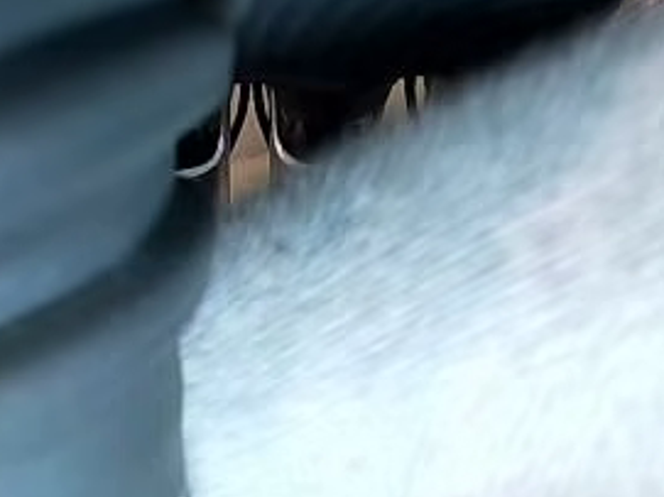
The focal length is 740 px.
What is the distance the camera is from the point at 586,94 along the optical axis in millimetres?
77

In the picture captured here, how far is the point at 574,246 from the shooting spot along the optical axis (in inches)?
2.93

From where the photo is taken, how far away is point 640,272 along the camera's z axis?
70 mm

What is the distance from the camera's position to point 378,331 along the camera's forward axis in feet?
0.273

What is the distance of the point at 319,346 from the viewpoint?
0.086 metres

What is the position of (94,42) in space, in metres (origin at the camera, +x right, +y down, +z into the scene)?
(-0.013, -0.011, 0.043)

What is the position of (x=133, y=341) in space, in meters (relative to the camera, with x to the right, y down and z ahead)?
(-0.014, 0.007, 0.052)

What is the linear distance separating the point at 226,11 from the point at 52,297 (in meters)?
0.022

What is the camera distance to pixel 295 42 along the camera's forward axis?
0.072m

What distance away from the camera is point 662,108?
0.238 feet

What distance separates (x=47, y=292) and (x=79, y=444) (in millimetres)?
13

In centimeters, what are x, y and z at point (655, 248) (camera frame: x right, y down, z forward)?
(2.8, 0.1, 7.0)

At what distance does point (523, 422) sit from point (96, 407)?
42 millimetres

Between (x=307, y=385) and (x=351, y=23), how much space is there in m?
0.038

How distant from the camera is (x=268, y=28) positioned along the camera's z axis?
69mm

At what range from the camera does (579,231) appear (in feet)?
0.245
